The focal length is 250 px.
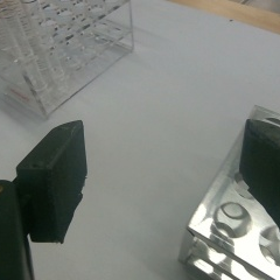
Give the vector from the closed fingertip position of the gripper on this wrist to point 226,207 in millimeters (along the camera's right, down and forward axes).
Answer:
(34, 26, 18)

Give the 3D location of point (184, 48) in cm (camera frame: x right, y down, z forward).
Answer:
(6.1, -12.4, 34.0)

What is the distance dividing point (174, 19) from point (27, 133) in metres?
0.277

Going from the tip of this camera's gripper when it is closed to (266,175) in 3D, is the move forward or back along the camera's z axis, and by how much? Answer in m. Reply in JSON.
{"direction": "back", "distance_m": 0.026}

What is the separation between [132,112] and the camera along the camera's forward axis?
27.4cm

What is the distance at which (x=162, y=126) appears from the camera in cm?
26.0

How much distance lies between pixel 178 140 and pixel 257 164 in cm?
15.8

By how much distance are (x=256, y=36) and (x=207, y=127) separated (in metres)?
0.188

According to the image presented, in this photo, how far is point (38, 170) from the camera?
0.071m

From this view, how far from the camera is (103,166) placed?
0.235 metres

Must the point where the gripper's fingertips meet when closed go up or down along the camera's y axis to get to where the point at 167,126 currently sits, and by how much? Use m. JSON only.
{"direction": "up", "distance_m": 0.022}

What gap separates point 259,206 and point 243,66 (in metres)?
0.233

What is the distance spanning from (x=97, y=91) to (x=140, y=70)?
6.2cm

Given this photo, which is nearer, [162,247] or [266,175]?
[266,175]

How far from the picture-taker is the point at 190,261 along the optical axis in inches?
6.90

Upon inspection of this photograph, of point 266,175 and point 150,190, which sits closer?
point 266,175

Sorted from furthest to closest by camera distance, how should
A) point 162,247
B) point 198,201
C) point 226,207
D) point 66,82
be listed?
point 66,82 → point 198,201 → point 162,247 → point 226,207

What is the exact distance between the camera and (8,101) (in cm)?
29.4

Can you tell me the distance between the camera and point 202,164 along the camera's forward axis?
230mm

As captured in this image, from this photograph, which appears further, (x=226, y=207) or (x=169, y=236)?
(x=169, y=236)

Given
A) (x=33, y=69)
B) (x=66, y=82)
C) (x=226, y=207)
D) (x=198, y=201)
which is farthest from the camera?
(x=66, y=82)

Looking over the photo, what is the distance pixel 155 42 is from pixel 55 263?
0.293 metres

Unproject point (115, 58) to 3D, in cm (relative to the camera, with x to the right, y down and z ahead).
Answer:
(-3.2, -10.4, 32.6)

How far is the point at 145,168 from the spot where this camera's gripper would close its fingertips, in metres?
0.120

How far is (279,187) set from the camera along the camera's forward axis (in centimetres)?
8.0

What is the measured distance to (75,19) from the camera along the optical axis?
0.265 m

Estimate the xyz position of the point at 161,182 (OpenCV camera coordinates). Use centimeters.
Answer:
(1.9, 3.7, 22.2)
